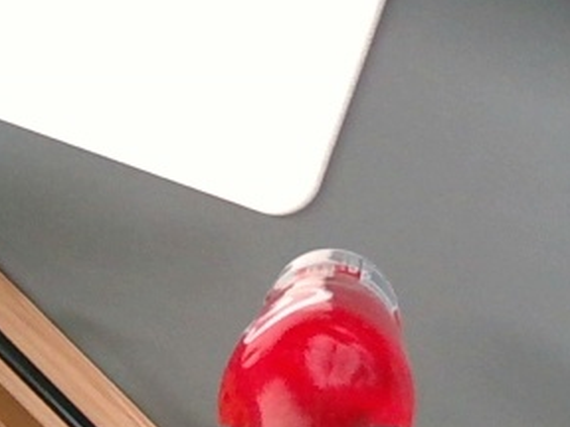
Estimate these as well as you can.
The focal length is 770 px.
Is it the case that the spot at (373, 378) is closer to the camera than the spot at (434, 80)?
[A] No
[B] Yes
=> B
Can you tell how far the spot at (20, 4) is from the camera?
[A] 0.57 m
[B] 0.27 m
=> A
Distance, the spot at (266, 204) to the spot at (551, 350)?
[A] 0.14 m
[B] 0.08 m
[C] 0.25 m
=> C
